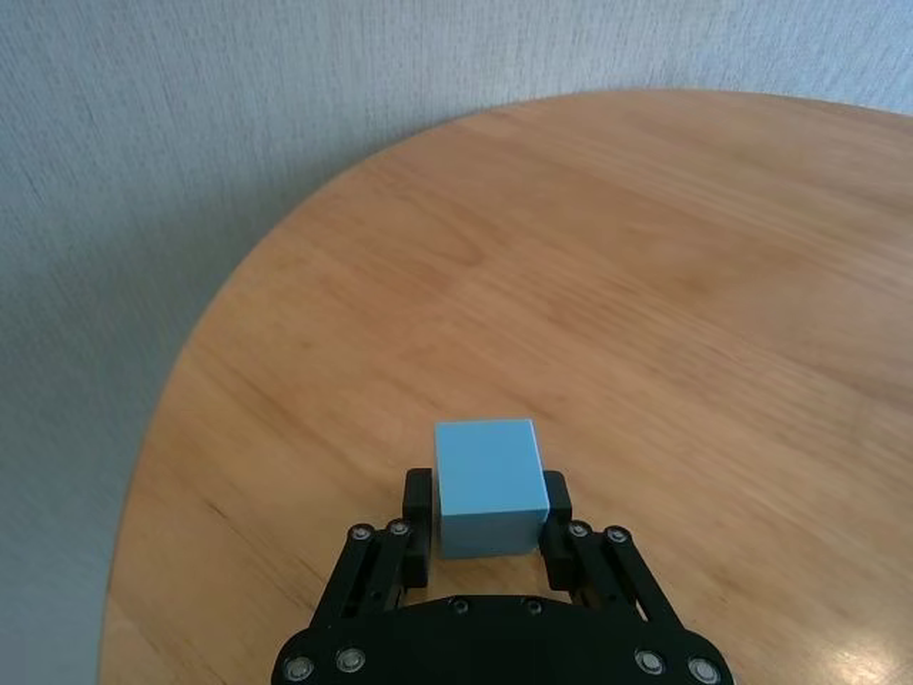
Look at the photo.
Estimate the block's real width, not how big it looks in the image. Answer: approx. 2.8 centimetres
